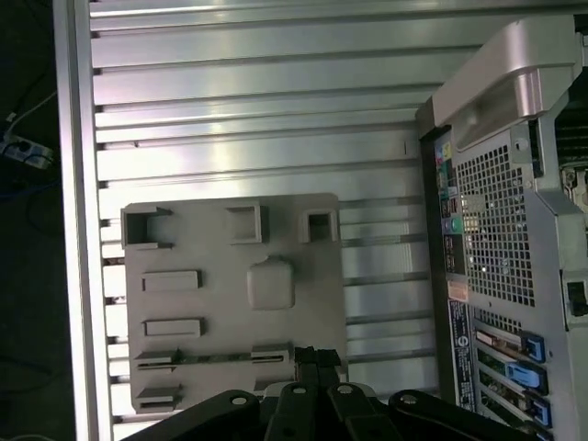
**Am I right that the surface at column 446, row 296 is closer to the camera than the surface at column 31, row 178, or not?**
yep

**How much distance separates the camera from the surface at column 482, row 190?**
The surface at column 482, row 190 sits about 28.7 centimetres away.

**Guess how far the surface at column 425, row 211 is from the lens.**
It's roughly 36.1 centimetres from the lens.

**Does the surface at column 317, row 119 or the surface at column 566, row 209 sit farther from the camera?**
I'd go with the surface at column 317, row 119.

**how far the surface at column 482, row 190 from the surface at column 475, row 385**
It comes to 19.9 centimetres.

